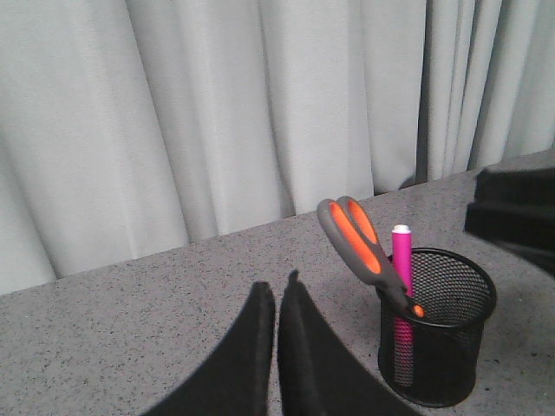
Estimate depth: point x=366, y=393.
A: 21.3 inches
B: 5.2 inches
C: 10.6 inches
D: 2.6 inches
D: 2.6 inches
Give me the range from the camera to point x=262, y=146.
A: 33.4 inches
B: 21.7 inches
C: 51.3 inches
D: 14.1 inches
B: 21.7 inches
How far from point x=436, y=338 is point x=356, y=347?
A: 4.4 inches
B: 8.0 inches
A: 4.4 inches
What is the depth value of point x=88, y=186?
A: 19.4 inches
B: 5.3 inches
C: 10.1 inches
A: 19.4 inches
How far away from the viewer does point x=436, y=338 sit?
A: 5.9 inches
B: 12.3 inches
B: 12.3 inches
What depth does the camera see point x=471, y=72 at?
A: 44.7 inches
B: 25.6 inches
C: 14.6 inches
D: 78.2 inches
B: 25.6 inches
